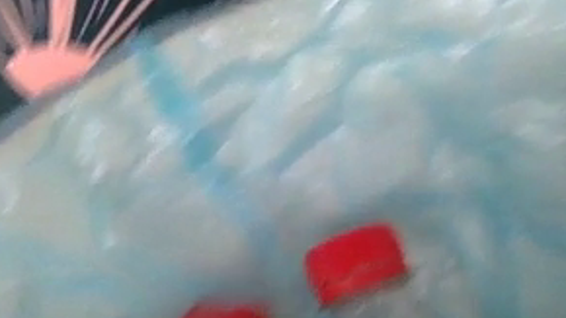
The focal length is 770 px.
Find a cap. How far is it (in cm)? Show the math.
Position in the image: (356, 262)
Edges: (308, 279), (400, 246)
Apparent span = sqrt((400 - 308)^2 + (279 - 246)^2) = 98 px
True span: about 2.8 cm
Depth = focal length * true span / apparent span = 770 * 2.8 / 98 = 22.0 cm
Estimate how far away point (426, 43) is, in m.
0.195
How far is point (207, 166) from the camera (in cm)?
21.2
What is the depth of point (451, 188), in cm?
21.2
